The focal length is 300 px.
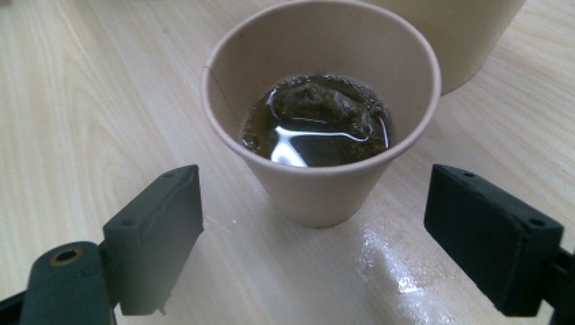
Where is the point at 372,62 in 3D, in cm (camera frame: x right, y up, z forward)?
(3.5, 4.1, 12.0)

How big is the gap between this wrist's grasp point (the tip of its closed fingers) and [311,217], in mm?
27

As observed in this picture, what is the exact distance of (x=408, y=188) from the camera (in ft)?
0.516

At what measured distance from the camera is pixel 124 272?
0.212 feet

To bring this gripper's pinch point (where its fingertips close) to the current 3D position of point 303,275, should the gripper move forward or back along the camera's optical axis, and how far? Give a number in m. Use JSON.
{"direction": "forward", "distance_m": 0.028}

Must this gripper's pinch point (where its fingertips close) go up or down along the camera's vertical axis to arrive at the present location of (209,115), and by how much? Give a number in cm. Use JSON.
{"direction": "up", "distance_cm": 2.1}

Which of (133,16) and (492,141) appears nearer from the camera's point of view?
(492,141)

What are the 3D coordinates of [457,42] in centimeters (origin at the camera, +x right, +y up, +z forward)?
(8.8, 6.2, 15.1)

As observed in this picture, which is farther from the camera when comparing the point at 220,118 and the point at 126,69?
the point at 126,69

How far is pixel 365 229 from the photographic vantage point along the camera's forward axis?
14.9 centimetres

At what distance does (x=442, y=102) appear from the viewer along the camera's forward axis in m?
0.183

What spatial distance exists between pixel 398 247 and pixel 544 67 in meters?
0.159

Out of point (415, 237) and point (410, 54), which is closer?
point (410, 54)

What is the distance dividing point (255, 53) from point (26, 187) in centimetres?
17.2

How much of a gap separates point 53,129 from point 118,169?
0.223 feet

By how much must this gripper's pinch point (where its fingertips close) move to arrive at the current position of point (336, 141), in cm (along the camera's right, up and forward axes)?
(1.2, 1.5, 0.8)

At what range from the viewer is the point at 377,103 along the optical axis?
0.408 ft

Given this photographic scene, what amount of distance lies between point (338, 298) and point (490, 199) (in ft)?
0.284

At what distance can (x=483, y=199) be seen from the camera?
7.3cm

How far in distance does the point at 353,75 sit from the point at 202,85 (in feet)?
0.220

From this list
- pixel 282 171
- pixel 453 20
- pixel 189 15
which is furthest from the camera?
pixel 189 15

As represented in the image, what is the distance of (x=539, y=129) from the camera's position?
0.550 feet

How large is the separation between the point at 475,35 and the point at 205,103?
14.2cm

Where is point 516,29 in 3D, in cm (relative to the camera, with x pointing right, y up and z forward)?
(16.3, 9.5, 20.8)

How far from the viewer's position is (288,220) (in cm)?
15.5

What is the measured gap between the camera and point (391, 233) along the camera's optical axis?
0.481 ft

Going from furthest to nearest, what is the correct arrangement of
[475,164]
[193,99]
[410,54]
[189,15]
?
[189,15]
[193,99]
[475,164]
[410,54]
